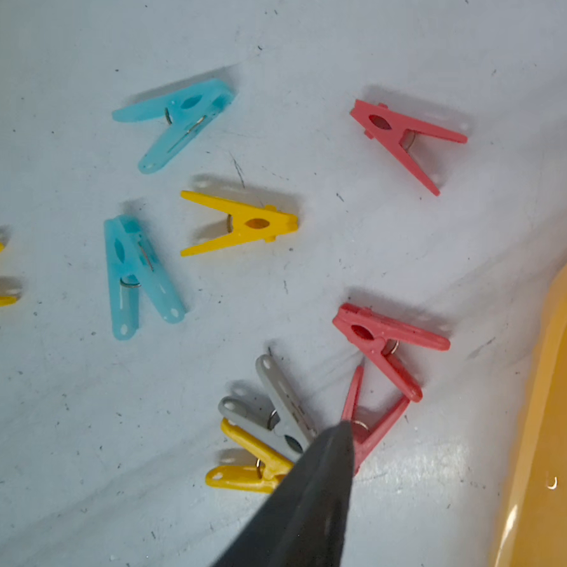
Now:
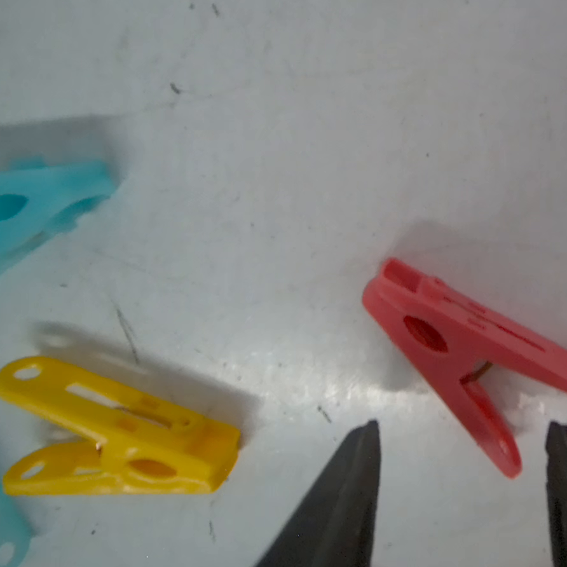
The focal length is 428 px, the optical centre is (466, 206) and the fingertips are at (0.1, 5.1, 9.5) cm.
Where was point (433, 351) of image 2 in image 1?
[385, 130]
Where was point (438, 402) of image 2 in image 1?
[394, 166]
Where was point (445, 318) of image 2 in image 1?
[387, 113]
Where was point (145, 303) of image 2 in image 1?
[247, 153]
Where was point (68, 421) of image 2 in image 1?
[216, 204]
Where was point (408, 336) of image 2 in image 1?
[373, 126]
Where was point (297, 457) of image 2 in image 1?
[328, 226]
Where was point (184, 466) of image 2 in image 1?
[273, 219]
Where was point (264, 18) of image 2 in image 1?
[295, 11]
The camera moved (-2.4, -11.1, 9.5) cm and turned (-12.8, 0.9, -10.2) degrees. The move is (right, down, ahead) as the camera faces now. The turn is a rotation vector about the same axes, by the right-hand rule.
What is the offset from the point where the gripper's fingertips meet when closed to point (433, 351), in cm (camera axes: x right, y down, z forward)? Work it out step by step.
In image 1: (385, 130)
Lens distortion: small
Corrected for the turn = (385, 130) rotated by (12.8, -0.9, 10.2) degrees = (397, 10)
Disparity in y = 10 - 351 = -341 px
Pixels from centre = 10 - 206 = -196 px
Depth = (focal length * move down - pixels from centre * move ahead) / disparity = (428 * (-11.1) - (-196) * 9.5) / (-341) = (-4750.8 - (-1862)) / (-341) = -2888.8 / (-341) = 8.5 cm
Right of the camera: about -0.6 cm
Down from the camera: about 2.7 cm
From the fingertips = (right, down, depth) - fingertips = (-0.6, 2.7, 8.5) - (0.1, 5.1, 9.5) = (-0.7, -2.4, -1.0) cm
Would the fingertips close on that exact spot? no
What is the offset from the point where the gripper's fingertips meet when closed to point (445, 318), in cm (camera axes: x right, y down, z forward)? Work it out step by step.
In image 1: (387, 113)
Lens distortion: small
Corrected for the turn = (387, 113) rotated by (12.8, -0.9, 10.2) degrees = (401, -9)
Disparity in y = -9 - 318 = -327 px
Pixels from centre = -9 - 206 = -215 px
Depth = (focal length * move down - pixels from centre * move ahead) / disparity = (428 * (-11.1) - (-215) * 9.5) / (-327) = (-4750.8 - (-2042.5)) / (-327) = -2708.3 / (-327) = 8.3 cm
Right of the camera: about -0.4 cm
Down from the camera: about 2.0 cm
From the fingertips = (right, down, depth) - fingertips = (-0.4, 2.0, 8.3) - (0.1, 5.1, 9.5) = (-0.5, -3.1, -1.2) cm
Would the fingertips close on that exact spot? no
